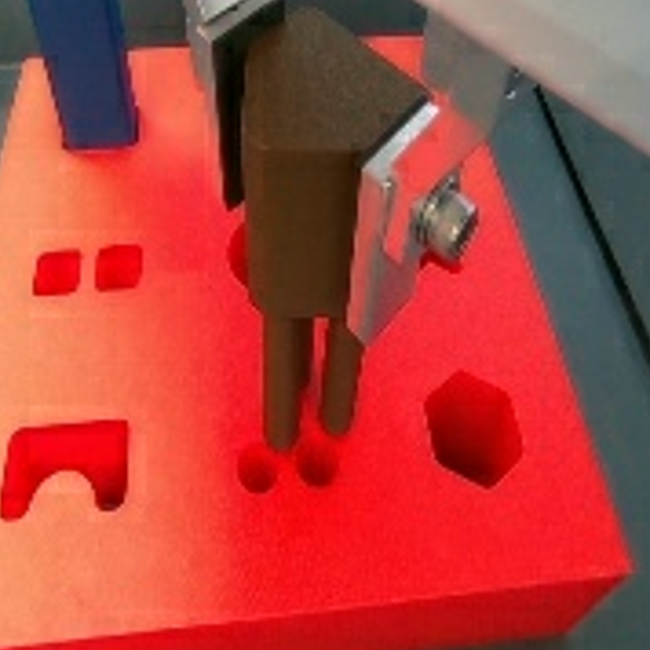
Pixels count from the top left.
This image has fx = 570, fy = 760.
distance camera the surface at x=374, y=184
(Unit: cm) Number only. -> 11.6
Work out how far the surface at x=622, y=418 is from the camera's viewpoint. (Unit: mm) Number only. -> 275
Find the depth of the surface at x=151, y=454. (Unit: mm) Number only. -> 190
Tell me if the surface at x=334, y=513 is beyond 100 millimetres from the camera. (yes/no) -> yes
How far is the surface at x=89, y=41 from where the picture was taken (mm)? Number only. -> 230
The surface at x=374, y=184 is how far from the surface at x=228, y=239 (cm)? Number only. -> 13.4
